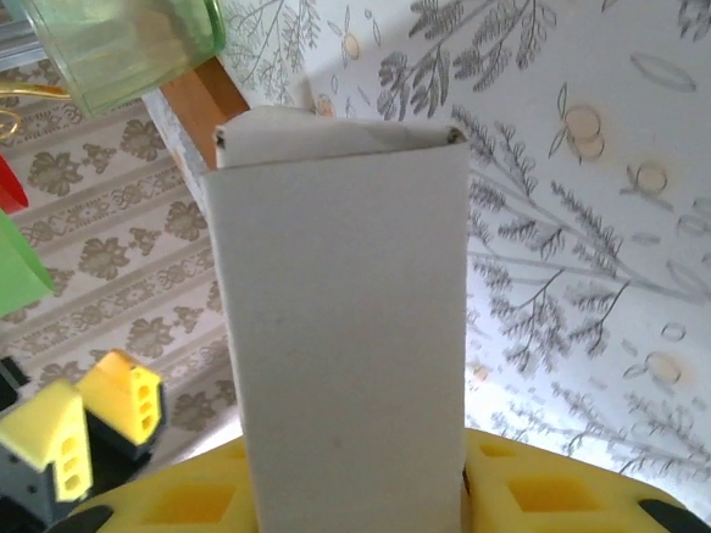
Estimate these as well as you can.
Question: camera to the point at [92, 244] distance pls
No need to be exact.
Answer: Roughly 29 inches.

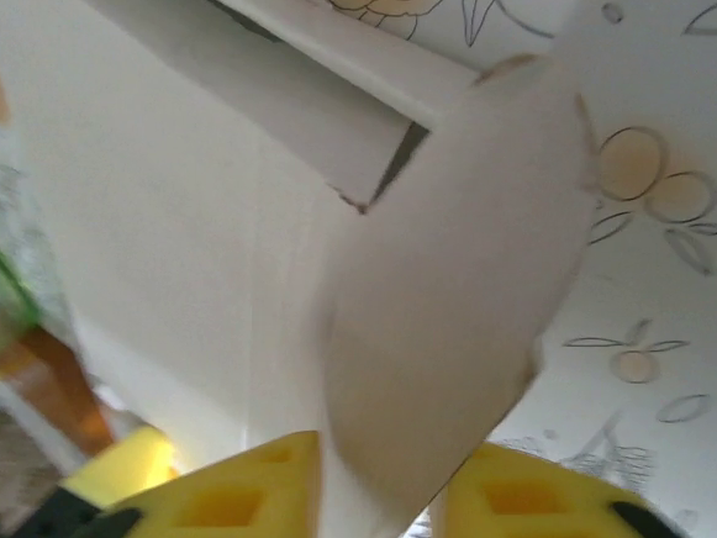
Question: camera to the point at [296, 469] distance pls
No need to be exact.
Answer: Roughly 3 inches.

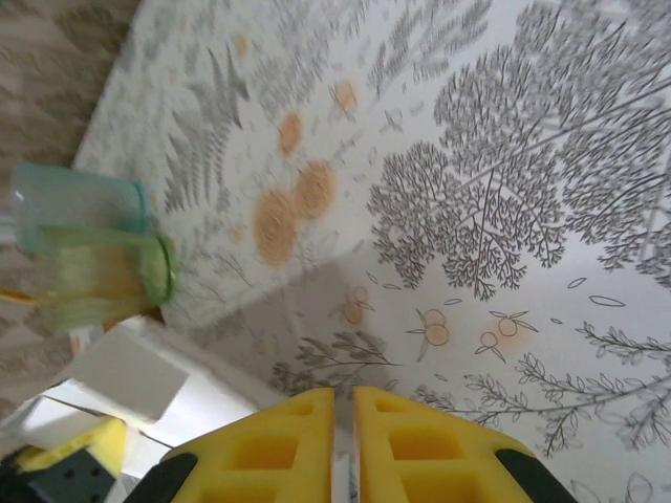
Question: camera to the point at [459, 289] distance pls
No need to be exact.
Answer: Roughly 6 inches.

